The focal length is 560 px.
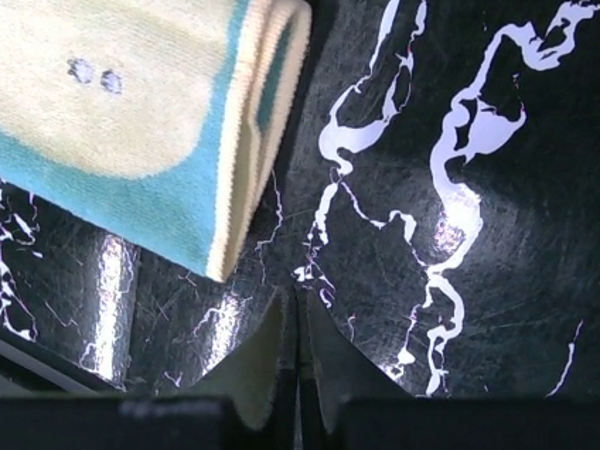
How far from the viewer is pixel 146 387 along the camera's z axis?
29.4 centimetres

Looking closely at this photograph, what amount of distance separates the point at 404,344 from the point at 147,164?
122 millimetres

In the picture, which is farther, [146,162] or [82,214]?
[82,214]

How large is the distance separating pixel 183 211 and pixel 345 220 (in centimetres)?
6.1

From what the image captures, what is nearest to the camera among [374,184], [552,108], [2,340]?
[552,108]

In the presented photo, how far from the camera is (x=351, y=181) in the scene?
0.203 metres

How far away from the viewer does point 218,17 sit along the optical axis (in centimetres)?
17.0

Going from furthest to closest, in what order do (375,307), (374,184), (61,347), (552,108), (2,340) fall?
(2,340)
(61,347)
(375,307)
(374,184)
(552,108)

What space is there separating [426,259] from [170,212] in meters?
0.097

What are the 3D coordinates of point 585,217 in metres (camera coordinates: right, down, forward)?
(0.092, -0.003, 0.177)

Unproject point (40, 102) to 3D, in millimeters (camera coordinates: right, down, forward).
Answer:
(-99, -47, 212)

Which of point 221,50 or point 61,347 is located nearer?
point 221,50

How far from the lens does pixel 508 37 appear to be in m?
0.165

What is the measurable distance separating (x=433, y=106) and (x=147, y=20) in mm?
97

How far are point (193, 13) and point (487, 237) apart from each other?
122mm

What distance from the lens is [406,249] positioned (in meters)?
0.205

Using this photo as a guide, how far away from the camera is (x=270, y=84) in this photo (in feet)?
0.591

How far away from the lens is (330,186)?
0.678 ft

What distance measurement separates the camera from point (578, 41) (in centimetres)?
15.9

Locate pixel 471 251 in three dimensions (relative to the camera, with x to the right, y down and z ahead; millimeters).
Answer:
(61, 9, 196)

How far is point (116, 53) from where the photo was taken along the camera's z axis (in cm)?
19.1

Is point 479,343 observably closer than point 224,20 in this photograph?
No

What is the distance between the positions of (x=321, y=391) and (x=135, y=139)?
0.488ft
